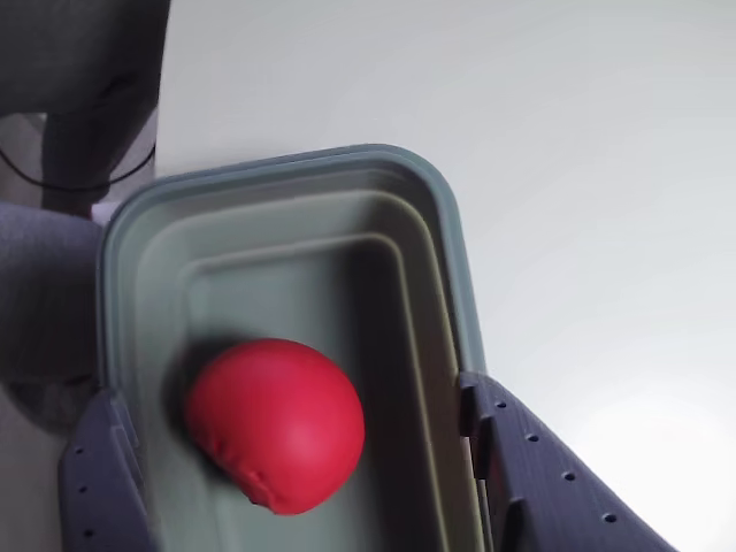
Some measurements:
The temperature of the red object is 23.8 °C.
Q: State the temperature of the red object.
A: 23.8 °C
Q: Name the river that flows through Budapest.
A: The Danube flows through Budapest.
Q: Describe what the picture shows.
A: A gripper's dark jaws are positioned around a grey-green rectangular container holding a round red object, next to a plain white surface.
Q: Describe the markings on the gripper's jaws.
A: The jaws have small round holes along them.
Q: Estimate how far from the lens the grey container at 443,225 is. (Unit: cm) A rough figure will do. Return JSON.
A: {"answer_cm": 21}
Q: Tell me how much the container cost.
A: I can't tell the container's price from the photo.
